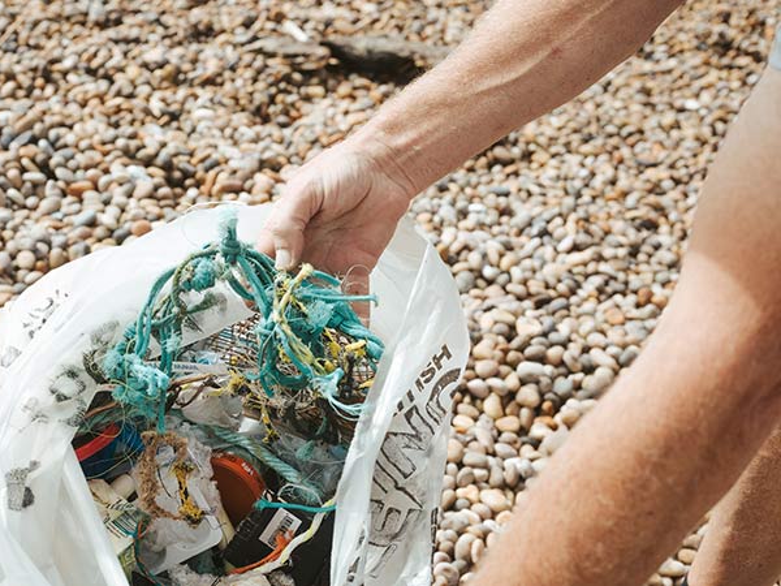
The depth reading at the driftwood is 205.1 centimeters.
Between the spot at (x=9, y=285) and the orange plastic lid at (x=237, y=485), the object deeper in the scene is the spot at (x=9, y=285).
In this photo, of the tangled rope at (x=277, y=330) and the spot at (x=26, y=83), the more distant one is the spot at (x=26, y=83).
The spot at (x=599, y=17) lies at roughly 119.9 centimeters from the camera.
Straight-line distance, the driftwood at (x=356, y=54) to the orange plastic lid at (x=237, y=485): 104.6 centimeters.
